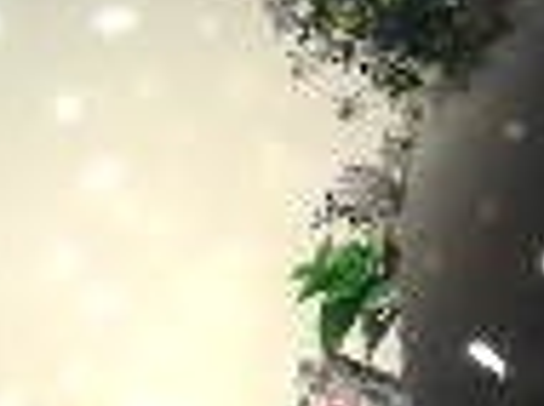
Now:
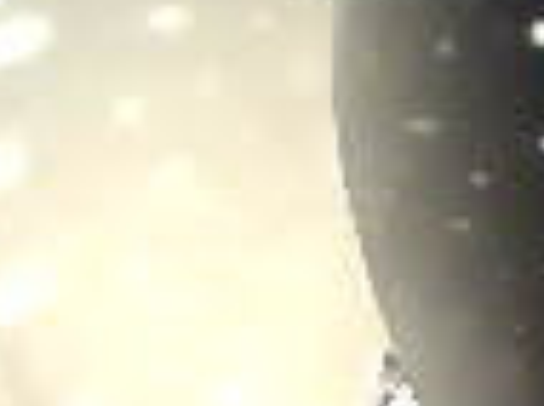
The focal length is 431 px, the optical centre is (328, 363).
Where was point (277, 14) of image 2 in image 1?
[222, 22]
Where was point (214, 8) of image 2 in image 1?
[161, 21]
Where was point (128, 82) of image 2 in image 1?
[71, 84]
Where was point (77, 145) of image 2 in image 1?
[14, 140]
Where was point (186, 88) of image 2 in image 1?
[126, 94]
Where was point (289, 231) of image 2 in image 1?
[214, 238]
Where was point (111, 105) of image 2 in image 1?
[52, 104]
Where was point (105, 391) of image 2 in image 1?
[24, 390]
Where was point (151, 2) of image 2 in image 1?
[103, 1]
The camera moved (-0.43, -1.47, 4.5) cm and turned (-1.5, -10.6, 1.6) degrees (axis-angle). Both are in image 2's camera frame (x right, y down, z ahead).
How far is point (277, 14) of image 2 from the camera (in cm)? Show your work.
Same point in image 1: (222, 22)
Lens distortion: too large to triangulate
Estimated depth ≈ 49.8 cm
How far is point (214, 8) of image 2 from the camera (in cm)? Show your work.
Same point in image 1: (161, 21)
Lens distortion: too large to triangulate
Estimated depth ≈ 50.4 cm
